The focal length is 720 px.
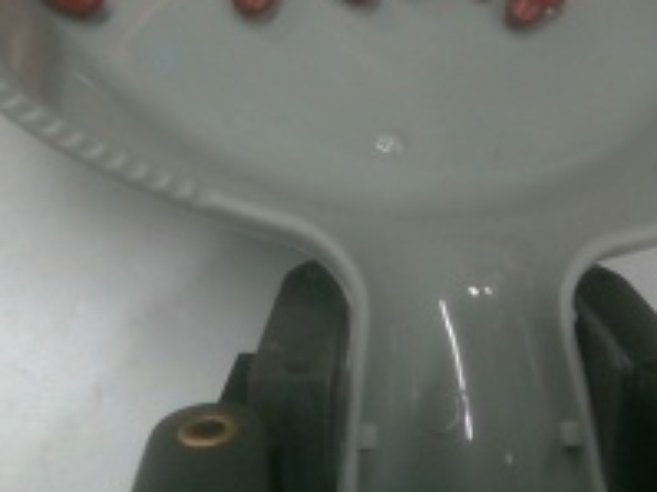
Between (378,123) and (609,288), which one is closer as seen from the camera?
(609,288)

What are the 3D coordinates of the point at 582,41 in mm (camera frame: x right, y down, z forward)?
(49, -39, 135)

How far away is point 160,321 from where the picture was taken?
11.4 centimetres

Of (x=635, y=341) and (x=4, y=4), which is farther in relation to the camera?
(x=4, y=4)

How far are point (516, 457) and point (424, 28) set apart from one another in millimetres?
85

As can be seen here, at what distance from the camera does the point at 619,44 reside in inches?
5.38

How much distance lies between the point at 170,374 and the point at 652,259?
8.5 cm

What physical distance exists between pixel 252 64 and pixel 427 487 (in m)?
0.074

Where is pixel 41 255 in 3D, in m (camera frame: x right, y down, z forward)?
(-0.045, 0.002, 0.116)

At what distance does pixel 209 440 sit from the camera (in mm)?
66

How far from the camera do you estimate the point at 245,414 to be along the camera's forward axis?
69mm

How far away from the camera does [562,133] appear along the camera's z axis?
0.122 meters

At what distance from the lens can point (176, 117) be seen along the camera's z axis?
10.7 centimetres

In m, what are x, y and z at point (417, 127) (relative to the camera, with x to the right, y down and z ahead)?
(0.015, -0.019, 0.117)

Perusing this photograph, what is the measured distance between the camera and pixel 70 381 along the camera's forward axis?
10.9 centimetres

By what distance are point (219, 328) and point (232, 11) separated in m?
0.053

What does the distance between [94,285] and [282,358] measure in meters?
0.052

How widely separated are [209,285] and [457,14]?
0.067m

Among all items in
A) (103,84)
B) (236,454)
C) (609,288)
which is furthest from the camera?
(103,84)

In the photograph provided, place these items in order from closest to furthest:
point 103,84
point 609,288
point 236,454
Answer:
point 236,454 → point 609,288 → point 103,84

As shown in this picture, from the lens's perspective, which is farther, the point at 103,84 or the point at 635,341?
the point at 103,84

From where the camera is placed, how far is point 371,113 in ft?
0.383

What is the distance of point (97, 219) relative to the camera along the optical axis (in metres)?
0.119
